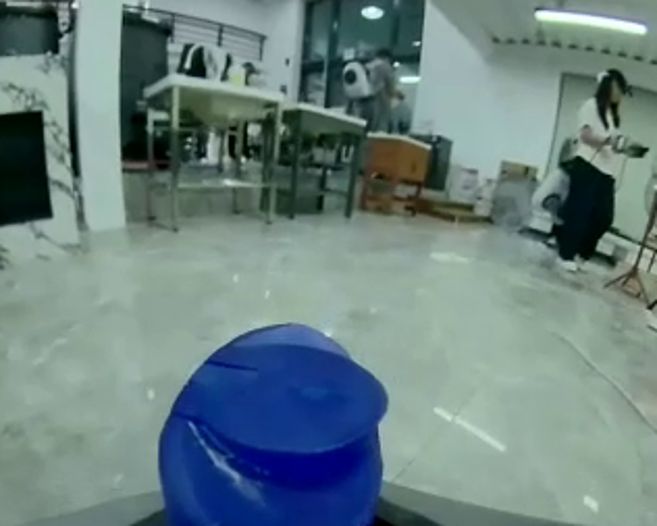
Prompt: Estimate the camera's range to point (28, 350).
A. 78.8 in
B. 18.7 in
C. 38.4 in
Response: B

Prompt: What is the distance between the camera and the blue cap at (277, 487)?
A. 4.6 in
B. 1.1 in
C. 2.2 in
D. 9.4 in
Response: C

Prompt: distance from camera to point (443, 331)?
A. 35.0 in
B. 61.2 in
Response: A

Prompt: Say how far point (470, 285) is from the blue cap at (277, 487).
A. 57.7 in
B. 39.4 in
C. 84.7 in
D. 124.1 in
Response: A

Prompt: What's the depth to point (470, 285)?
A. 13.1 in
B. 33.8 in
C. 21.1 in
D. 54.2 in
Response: D

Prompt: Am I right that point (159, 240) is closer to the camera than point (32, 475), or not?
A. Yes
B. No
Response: B

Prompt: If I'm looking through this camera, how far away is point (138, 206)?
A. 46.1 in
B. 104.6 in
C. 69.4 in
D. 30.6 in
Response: C

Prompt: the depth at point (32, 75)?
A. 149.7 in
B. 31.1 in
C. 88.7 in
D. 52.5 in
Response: B

